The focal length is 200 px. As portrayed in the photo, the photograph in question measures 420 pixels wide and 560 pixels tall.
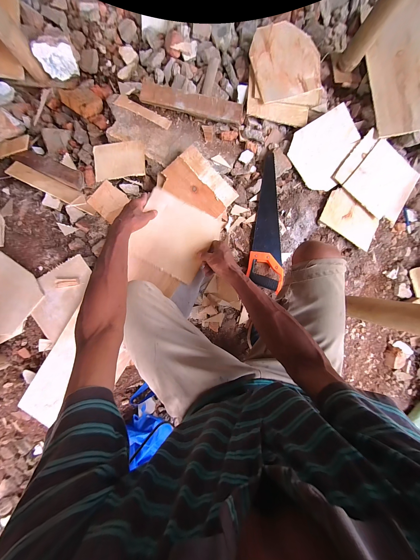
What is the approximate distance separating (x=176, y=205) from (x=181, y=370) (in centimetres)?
41.0

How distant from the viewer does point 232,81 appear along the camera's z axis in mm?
673

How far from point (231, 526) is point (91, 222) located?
755 mm

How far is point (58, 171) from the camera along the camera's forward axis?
0.65 metres

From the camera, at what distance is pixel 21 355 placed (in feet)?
2.13

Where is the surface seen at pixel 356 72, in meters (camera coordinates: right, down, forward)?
(0.511, -0.726, 0.713)

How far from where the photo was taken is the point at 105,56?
0.72m

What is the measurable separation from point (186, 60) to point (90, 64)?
34.8cm

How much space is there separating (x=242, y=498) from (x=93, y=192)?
80.0 centimetres

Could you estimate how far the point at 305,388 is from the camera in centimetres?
34.7

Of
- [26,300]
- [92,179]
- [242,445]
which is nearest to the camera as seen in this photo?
[242,445]

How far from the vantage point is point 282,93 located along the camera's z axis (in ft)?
2.17

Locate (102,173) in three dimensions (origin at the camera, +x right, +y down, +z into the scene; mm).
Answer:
(-354, -350, 669)

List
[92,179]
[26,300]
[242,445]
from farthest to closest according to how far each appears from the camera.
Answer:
1. [92,179]
2. [26,300]
3. [242,445]

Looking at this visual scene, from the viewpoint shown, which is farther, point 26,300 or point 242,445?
point 26,300

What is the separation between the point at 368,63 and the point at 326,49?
16.4 centimetres

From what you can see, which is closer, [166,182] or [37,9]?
[166,182]

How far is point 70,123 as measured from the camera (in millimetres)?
689

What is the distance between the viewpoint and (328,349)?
16.68 inches

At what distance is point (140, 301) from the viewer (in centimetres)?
46.0

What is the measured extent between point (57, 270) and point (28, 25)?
0.85 metres

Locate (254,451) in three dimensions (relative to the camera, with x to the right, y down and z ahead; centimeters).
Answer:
(4.8, 18.3, 21.8)

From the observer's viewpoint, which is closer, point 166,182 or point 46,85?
point 166,182
